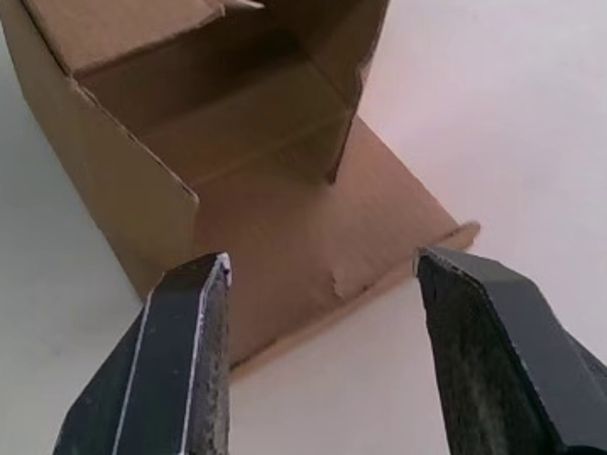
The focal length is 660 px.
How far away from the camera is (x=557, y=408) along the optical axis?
2.44 inches

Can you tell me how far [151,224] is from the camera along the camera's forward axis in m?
0.170

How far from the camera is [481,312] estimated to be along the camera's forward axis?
0.076 meters

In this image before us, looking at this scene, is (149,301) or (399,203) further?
(399,203)

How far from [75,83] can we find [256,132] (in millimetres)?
85

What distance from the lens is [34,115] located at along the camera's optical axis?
225 mm

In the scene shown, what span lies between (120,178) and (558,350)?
12.7 centimetres

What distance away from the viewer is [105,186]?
7.09 inches

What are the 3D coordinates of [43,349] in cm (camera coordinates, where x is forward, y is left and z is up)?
(18.2, 7.3, -3.4)

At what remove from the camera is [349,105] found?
0.229 m

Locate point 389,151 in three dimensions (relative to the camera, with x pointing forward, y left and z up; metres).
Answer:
(0.233, -0.029, 0.026)

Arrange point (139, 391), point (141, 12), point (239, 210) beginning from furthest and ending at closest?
point (239, 210) > point (141, 12) > point (139, 391)

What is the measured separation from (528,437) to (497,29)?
24.2 cm

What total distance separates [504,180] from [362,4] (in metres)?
0.078

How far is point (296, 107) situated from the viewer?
239 mm

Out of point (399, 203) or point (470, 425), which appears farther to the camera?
point (399, 203)

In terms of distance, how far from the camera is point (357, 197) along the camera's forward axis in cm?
22.1

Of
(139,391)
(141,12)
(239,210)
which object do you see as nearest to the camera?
(139,391)

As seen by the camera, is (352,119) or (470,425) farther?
(352,119)

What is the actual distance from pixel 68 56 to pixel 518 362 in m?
0.131

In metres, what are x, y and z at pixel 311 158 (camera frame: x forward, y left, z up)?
(0.228, -0.002, 0.024)

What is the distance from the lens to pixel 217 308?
8.2 cm

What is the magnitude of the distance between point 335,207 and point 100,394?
158 mm
